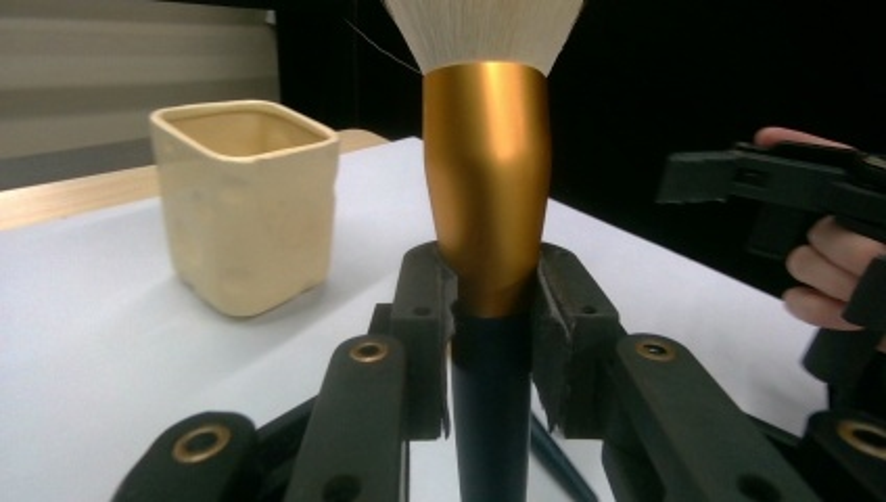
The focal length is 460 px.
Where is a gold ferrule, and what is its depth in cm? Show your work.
Pixel: (487, 130)
Opposite edges: (487, 63), (487, 316)
Span in pixels = 316 − 63 = 253 px
Actual span ≈ 4.3 cm
Distance = focal length × actual span / span in pixels = 460 × 4.3 / 253 = 7.8 cm
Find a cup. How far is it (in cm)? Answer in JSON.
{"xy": [260, 162], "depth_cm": 22.5}
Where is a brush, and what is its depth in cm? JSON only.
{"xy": [483, 44], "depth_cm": 7.3}
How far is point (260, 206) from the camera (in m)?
0.24
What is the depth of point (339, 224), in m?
0.39
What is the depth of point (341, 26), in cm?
123.2
